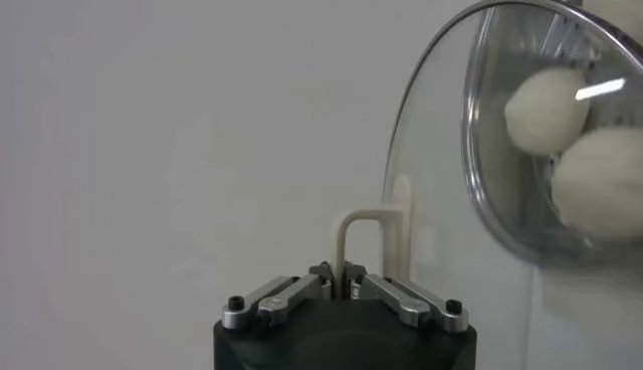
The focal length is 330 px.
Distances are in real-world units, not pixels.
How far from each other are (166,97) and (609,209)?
591 millimetres

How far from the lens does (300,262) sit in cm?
54.6

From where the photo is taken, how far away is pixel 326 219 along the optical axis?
544mm

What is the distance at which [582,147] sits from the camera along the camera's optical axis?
229 millimetres

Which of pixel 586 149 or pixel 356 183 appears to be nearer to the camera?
pixel 586 149

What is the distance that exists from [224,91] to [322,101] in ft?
0.537

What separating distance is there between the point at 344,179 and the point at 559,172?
0.334m

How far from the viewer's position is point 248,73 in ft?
1.790

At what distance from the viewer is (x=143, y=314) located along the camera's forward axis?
1.844 ft

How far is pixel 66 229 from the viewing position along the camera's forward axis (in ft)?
1.860

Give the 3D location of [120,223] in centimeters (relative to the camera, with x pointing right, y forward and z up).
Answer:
(-34.9, 56.3, -6.4)

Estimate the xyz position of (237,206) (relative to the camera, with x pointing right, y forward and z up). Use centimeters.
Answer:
(-14.3, 55.1, -3.4)

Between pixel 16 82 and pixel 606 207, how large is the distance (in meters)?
0.825

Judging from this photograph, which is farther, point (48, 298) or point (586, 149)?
point (48, 298)

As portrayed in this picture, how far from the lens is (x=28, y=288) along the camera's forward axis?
571 millimetres

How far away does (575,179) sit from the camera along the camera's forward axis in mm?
221
